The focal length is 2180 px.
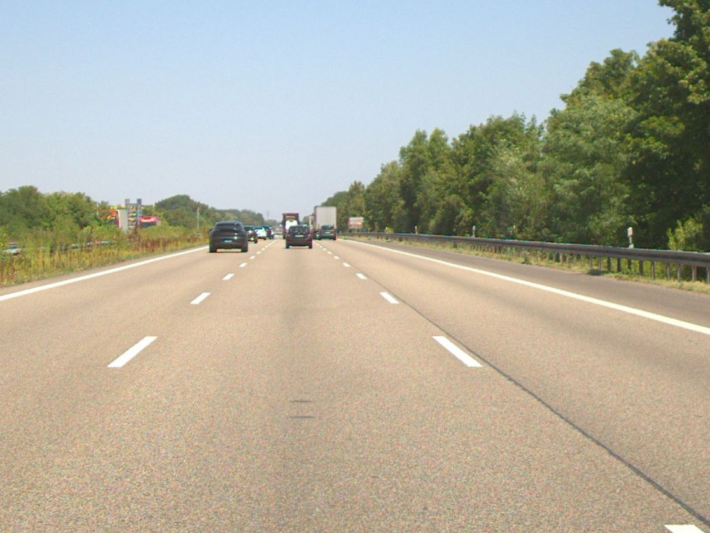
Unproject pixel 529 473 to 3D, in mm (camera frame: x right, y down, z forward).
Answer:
(1047, 1232, 13109)

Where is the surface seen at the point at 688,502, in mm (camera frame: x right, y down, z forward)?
(1796, 1266, 11815)

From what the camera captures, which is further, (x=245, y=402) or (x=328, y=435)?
(x=245, y=402)

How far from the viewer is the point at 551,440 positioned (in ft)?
49.7

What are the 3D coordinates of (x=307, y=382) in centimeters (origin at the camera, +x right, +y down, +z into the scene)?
(-44, 107, 2035)

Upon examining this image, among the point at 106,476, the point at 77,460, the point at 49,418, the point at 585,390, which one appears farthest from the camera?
the point at 585,390

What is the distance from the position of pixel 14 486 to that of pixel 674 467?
4.12 metres

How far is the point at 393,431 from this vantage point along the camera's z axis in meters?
15.7

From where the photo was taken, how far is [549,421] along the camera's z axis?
16.6m

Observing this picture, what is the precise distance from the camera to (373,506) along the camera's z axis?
38.0 feet

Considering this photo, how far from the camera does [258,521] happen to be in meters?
11.1

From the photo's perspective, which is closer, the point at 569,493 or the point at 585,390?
the point at 569,493

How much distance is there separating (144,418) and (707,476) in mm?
5259

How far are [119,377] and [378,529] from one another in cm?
1051

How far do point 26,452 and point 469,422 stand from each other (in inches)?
146

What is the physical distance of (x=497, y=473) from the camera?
13150 millimetres

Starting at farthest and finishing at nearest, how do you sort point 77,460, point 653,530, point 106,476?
point 77,460, point 106,476, point 653,530

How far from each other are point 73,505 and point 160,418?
5.21 metres

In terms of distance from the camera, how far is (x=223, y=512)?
1137 cm

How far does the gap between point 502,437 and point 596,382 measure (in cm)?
526

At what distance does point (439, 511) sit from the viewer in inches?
452

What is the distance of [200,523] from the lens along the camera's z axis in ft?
36.3
